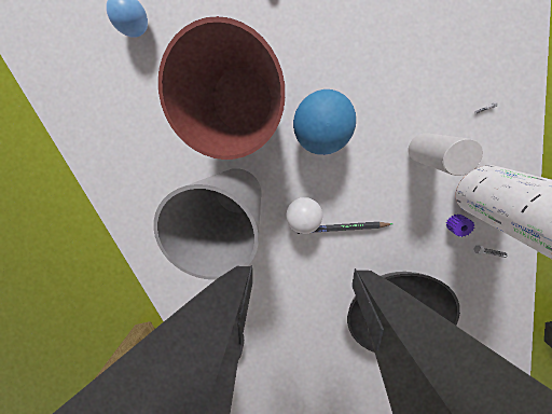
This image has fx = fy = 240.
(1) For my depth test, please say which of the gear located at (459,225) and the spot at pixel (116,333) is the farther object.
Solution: the spot at pixel (116,333)
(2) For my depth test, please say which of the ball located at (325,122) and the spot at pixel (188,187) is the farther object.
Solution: the ball located at (325,122)
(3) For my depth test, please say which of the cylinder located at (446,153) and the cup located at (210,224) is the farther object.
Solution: the cup
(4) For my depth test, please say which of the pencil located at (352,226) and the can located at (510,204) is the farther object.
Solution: the pencil
